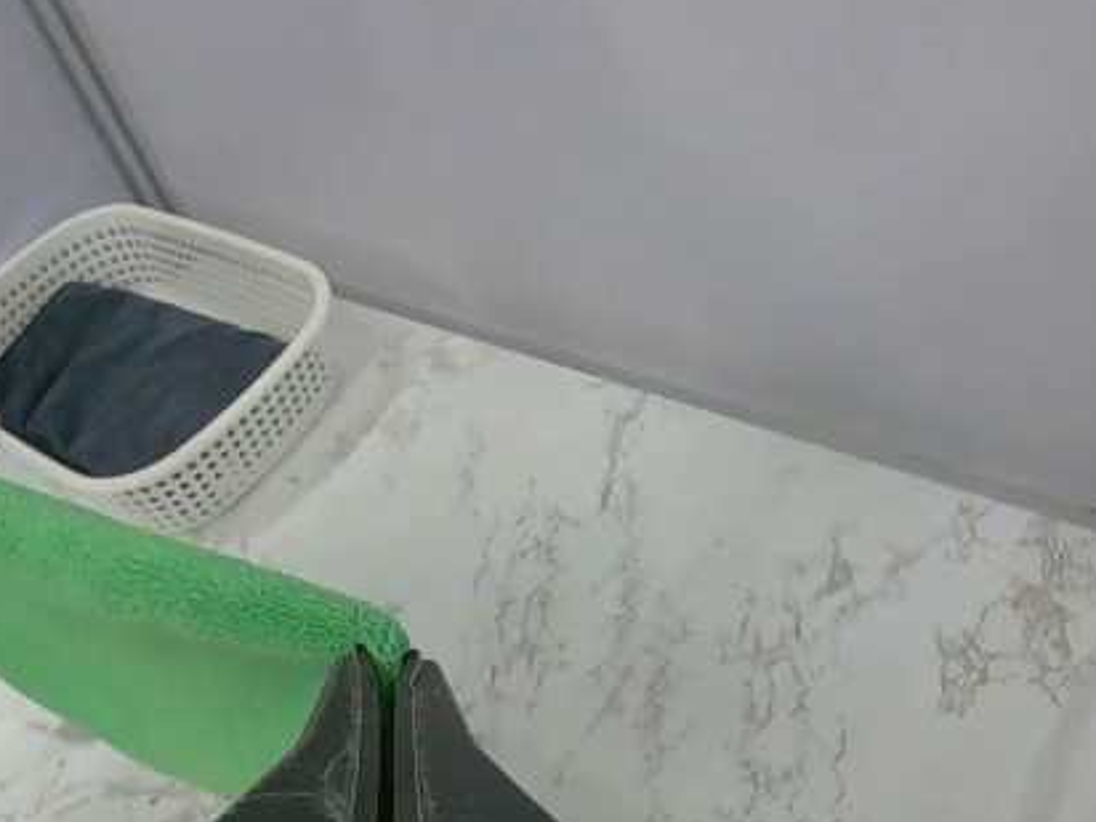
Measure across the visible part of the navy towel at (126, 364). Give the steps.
True span ≈ 17.5 cm
Edges: (40, 451), (183, 308)
Apparent span = √((183 − 40)² + (451 − 308)²) = 202 px
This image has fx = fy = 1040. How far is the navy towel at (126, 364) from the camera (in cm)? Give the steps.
Distance from the camera = focal length × true span ÷ apparent span = 1040 × 17.5 ÷ 202 = 90.1 cm
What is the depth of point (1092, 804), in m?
0.381
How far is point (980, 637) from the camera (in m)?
0.535
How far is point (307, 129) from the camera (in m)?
0.758
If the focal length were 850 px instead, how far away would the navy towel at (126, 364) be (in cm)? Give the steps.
Distance from the camera = focal length × true span ÷ apparent span = 850 × 17.5 ÷ 202 = 73.6 cm
